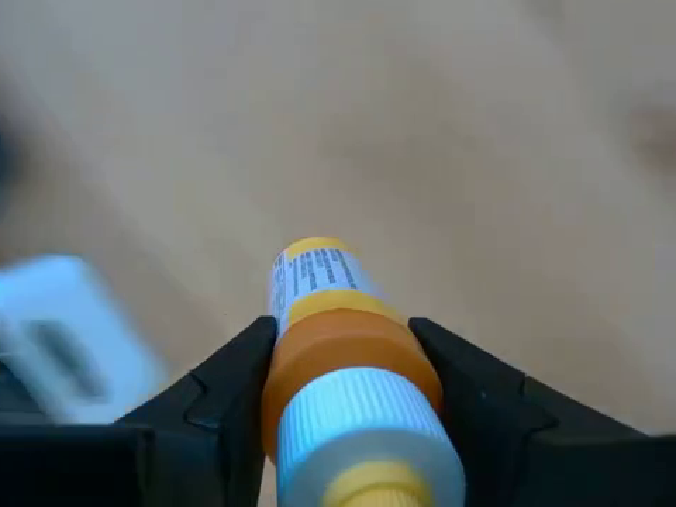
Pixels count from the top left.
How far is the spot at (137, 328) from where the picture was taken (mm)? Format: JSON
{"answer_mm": 296}
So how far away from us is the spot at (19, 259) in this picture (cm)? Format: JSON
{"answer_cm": 29.0}
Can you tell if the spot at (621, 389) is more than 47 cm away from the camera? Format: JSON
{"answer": false}
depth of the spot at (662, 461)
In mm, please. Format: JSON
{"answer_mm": 41}
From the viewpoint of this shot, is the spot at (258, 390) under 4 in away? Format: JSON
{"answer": true}
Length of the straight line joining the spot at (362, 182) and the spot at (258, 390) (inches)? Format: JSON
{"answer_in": 7.1}
